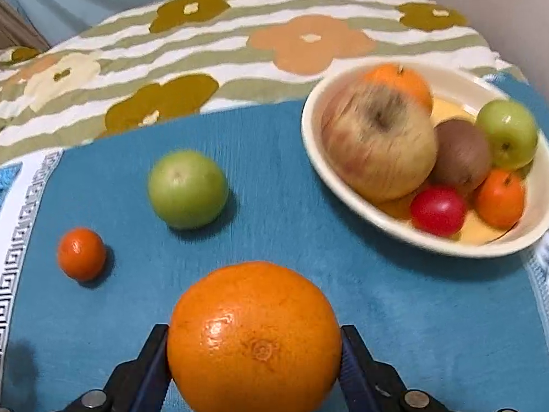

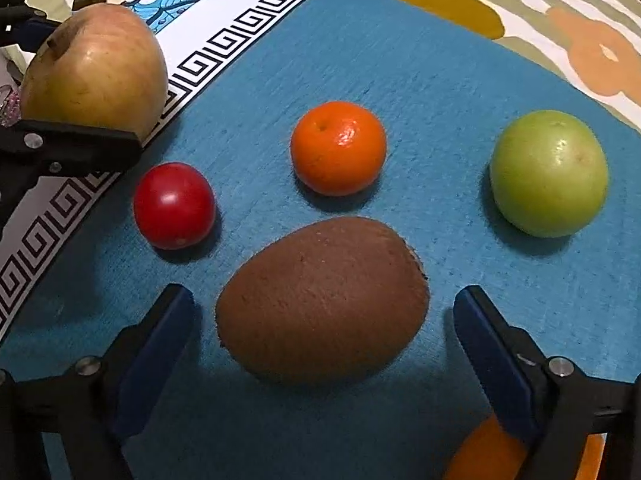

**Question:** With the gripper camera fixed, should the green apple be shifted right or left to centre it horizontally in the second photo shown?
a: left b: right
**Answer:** a

